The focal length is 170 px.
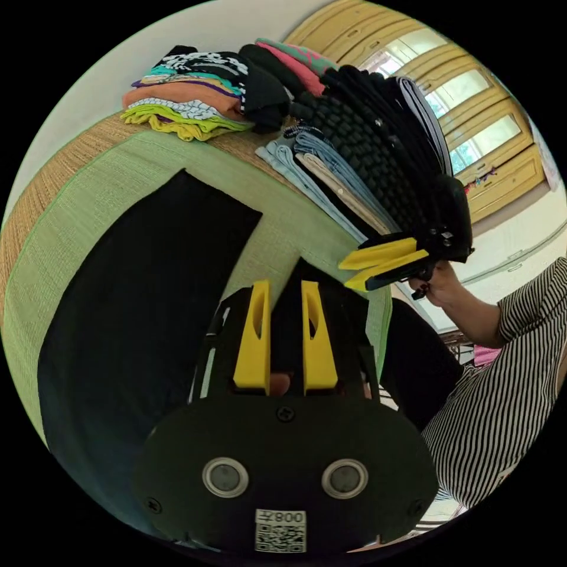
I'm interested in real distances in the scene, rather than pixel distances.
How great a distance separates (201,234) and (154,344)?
0.512ft

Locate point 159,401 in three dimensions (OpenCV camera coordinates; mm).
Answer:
(-139, 122, 124)

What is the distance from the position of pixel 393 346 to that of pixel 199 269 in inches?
16.63

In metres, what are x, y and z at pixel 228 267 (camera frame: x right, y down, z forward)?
(-0.080, -0.030, 0.218)

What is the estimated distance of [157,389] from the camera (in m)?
0.13

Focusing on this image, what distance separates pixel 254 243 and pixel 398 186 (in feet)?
1.05

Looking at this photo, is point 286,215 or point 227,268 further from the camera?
point 286,215

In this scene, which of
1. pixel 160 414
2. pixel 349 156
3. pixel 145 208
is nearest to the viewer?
pixel 160 414

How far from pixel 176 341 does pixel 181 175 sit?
0.28 m

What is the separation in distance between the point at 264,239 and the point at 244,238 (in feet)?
0.11

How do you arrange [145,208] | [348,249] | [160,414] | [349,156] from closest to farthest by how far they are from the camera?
[160,414], [145,208], [349,156], [348,249]

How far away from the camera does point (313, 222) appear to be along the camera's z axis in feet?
1.12

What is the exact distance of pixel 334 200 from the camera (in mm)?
358

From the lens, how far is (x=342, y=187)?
1.053 ft

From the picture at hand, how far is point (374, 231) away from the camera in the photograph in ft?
1.22

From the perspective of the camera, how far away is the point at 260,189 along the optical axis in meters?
0.30

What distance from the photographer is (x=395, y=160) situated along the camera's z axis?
0.737ft

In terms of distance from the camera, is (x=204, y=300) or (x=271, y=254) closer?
(x=204, y=300)

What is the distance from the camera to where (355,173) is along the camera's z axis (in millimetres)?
281

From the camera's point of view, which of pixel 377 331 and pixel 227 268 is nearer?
pixel 227 268

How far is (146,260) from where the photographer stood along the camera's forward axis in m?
0.16

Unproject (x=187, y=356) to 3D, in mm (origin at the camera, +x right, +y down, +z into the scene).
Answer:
(-111, 75, 158)

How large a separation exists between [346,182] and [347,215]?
0.09m
